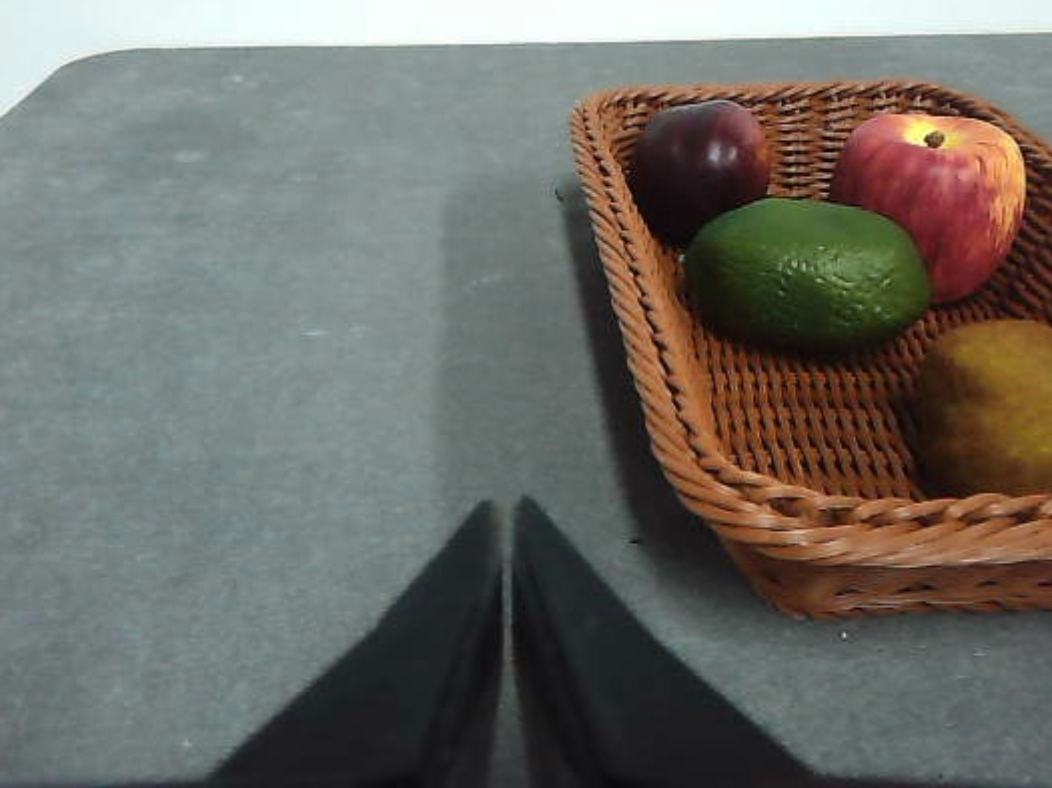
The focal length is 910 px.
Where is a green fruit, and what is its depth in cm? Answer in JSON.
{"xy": [806, 275], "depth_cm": 30.9}
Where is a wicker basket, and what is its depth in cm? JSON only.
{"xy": [784, 448], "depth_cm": 29.7}
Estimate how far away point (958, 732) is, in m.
0.225
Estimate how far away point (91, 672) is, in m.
0.237
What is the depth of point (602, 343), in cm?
36.2
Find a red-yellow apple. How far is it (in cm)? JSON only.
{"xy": [944, 177], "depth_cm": 33.3}
